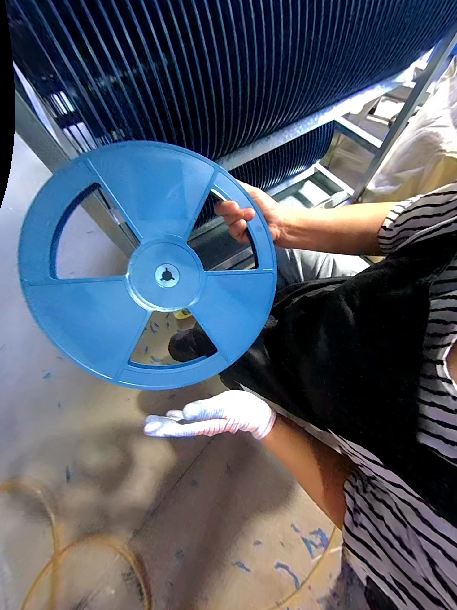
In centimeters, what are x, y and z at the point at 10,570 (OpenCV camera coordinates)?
(-73.5, 89.1, 69.3)

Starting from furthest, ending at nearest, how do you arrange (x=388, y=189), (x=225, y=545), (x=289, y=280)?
(x=388, y=189) → (x=225, y=545) → (x=289, y=280)

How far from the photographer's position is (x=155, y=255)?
27.6cm

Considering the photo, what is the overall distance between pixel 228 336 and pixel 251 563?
87.9cm

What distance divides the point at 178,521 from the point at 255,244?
94.0cm

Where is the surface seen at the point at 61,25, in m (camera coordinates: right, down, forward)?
(-0.194, -0.324, 0.239)

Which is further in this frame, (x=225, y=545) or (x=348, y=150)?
(x=348, y=150)

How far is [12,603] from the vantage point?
0.664 metres

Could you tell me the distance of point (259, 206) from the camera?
0.306 metres

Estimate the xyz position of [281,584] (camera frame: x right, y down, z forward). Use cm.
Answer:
(16.8, 88.0, 65.0)

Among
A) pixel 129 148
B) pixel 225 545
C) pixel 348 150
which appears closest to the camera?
pixel 129 148

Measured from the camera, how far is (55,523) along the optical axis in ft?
2.382

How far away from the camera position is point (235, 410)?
0.990ft

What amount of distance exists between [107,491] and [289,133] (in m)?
1.298

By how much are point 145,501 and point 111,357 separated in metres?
0.800

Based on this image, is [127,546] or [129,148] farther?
[127,546]

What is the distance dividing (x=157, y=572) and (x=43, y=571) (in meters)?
0.355

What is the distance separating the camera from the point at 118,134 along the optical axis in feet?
1.022

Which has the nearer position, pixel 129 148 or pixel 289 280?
pixel 129 148

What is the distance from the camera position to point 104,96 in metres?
0.287

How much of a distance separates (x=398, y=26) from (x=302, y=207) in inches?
22.32

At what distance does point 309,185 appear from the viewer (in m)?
1.024

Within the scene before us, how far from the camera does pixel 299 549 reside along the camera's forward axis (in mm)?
668
